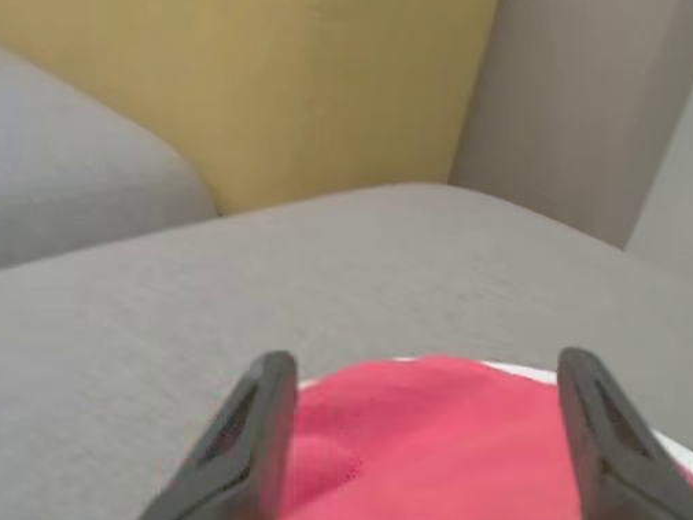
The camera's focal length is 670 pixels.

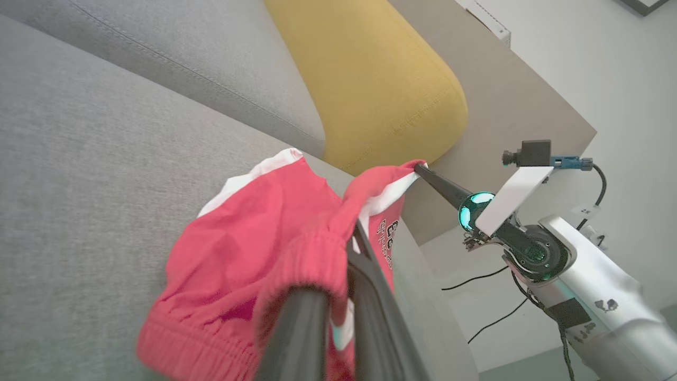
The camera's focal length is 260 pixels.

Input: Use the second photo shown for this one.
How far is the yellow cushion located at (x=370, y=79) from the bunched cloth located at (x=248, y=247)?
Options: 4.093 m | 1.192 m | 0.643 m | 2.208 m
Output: 0.643 m
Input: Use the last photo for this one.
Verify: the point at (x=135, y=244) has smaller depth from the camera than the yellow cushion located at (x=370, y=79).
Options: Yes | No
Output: Yes
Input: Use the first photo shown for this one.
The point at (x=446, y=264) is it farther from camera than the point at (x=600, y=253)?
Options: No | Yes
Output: No
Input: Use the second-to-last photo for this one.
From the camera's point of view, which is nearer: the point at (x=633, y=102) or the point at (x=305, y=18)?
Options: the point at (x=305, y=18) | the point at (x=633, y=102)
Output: the point at (x=305, y=18)
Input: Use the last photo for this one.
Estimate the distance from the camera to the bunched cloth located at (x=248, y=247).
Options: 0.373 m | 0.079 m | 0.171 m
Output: 0.171 m
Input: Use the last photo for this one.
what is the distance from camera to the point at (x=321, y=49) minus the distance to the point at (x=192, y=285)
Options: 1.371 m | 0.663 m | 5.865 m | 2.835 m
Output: 0.663 m
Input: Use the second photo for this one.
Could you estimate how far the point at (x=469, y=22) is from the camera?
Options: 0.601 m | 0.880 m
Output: 0.880 m
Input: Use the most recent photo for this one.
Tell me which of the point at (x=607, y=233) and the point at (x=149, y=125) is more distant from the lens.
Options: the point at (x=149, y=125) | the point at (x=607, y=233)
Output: the point at (x=607, y=233)
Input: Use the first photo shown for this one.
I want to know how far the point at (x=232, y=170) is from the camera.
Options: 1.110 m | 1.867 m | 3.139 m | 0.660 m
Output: 0.660 m
